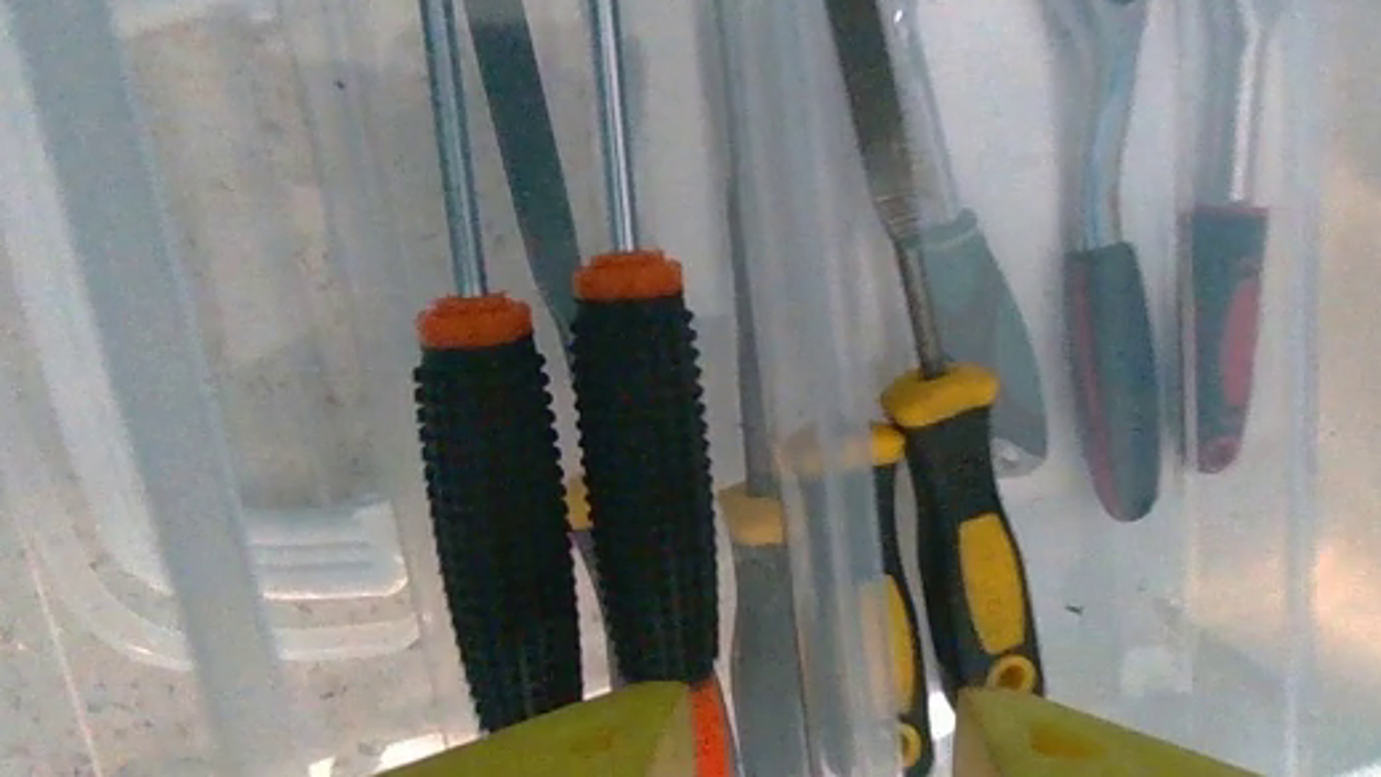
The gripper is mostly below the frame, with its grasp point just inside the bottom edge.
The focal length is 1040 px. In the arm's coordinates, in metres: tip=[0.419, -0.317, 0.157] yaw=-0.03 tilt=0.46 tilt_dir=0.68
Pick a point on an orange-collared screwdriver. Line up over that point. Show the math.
Orange-collared screwdriver: pixel (645, 496)
Where the gripper would land: (753, 638)
Gap right in the picture ≈ -0.012 m
Gap up in the picture ≈ 0.018 m
Picture right, in the arm's axes = (cos(yaw), sin(yaw)) = (cos(-0.03), sin(-0.03)) = (1.000, -0.030)
Picture up, in the arm's axes = (-sin(yaw), cos(yaw)) = (0.030, 1.000)
Move = gap right × picture right + gap up × picture up = -0.012 × (1.000, -0.030) + 0.018 × (0.030, 1.000) = (-0.011, 0.018) m
Goal = tip + move = (0.419, -0.317) + (-0.011, 0.018) = (0.408, -0.299) m
Length of the move = √((-0.011)² + 0.018²) = 0.021 m
Lined up before the move (within 0.02 m)? 0.021 ≥ 0.02, so no
